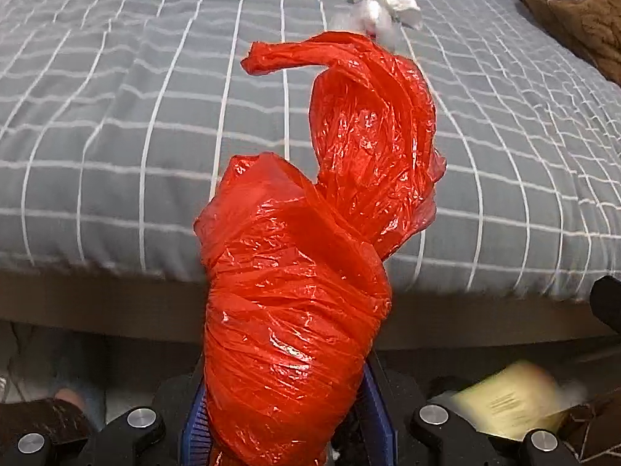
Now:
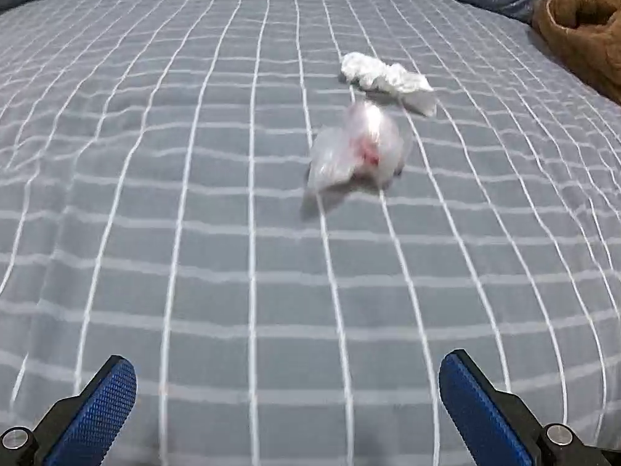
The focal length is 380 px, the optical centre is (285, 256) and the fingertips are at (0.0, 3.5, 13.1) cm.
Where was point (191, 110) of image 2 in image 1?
[235, 4]
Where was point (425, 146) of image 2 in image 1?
[412, 44]
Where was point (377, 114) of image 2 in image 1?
[377, 8]
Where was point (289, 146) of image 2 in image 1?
[310, 29]
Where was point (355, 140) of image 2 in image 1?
[360, 20]
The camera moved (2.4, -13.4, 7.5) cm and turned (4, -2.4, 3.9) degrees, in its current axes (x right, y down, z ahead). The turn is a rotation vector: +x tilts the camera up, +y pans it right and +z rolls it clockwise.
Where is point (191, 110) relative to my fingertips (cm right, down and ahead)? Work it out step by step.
Match in image 1: (235, 4)
Lens distortion: too large to triangulate
Estimated depth ≈ 32.1 cm
Right of the camera ≈ -8.5 cm
Down from the camera ≈ -13.3 cm
Offset = (right, down, depth) - fingertips = (-8.5, -13.3, 32.1) - (0.0, 3.5, 13.1) = (-8.5, -16.8, 19.0) cm
Between the fingers? no
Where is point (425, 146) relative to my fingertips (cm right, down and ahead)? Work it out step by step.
Match in image 1: (412, 44)
Lens distortion: too large to triangulate
Estimated depth ≈ 31.4 cm
Right of the camera ≈ 12.5 cm
Down from the camera ≈ -9.9 cm
Offset = (right, down, depth) - fingertips = (12.5, -9.9, 31.4) - (0.0, 3.5, 13.1) = (12.5, -13.4, 18.3) cm
Between the fingers? no
